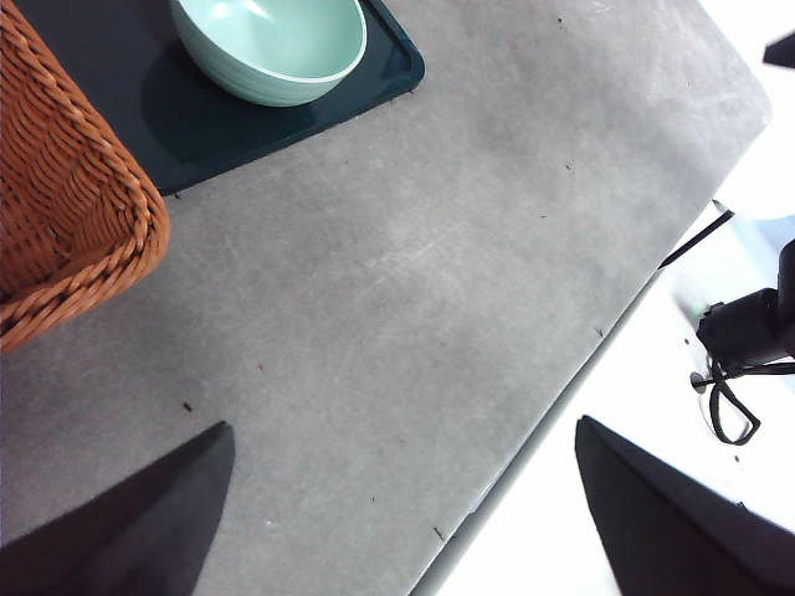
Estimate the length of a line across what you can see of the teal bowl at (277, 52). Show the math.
Physical span ≈ 10.2 cm
Opposite edges: (189, 53), (363, 53)
Span in the image = 363 − 189 = 174 px
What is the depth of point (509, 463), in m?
0.374
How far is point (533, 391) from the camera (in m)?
0.402
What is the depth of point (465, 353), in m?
0.386
